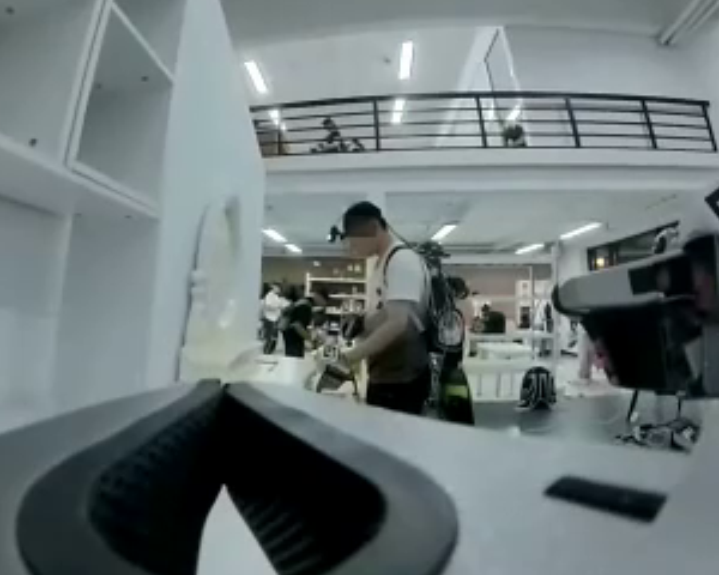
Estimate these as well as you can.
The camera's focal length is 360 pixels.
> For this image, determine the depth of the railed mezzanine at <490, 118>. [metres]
The distance from the camera to the railed mezzanine at <490, 118> is 4.57 m.
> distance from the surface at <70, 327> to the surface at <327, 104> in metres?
Straight-line distance, the surface at <70, 327> to the surface at <327, 104>: 4.51 m.
